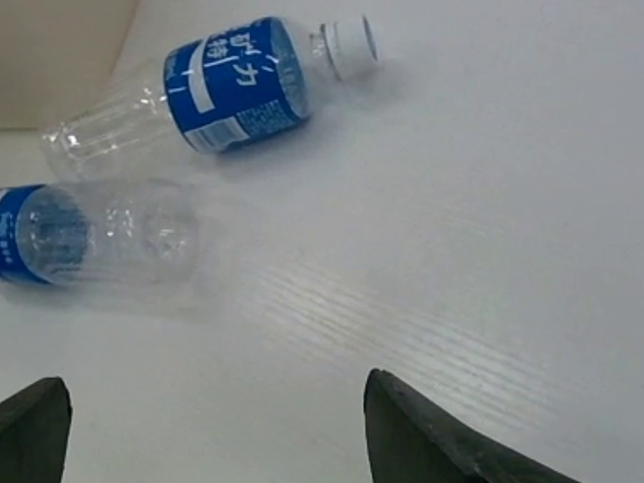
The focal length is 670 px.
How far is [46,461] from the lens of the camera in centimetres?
12.2

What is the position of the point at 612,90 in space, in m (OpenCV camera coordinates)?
(0.142, -0.073, 0.356)

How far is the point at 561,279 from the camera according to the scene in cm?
32.7

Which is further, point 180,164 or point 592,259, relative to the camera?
point 180,164

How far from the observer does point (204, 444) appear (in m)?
0.356

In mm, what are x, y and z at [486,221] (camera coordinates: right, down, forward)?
(81, -9, 351)

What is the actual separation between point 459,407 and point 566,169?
128mm

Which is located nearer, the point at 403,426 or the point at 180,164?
the point at 403,426

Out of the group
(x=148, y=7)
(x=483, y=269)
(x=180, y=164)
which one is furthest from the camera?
(x=148, y=7)

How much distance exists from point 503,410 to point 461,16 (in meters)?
0.225

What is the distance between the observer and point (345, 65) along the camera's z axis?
38.9 cm

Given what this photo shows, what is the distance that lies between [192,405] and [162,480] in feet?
0.147

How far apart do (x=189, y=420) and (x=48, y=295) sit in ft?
0.489

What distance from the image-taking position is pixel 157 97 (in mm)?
469

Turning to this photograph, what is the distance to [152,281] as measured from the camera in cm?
41.2

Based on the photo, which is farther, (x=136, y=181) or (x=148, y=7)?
(x=148, y=7)

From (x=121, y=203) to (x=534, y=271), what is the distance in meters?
0.264

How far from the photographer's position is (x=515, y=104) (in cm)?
37.1

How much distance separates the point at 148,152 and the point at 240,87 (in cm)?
11.1

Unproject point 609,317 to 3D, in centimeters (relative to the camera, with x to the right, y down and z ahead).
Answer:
(12.7, 3.4, 31.3)

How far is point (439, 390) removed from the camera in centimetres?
32.5

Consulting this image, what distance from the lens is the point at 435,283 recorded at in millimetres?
347

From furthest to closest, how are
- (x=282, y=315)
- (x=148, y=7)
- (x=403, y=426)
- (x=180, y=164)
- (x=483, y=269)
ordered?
(x=148, y=7) → (x=180, y=164) → (x=282, y=315) → (x=483, y=269) → (x=403, y=426)
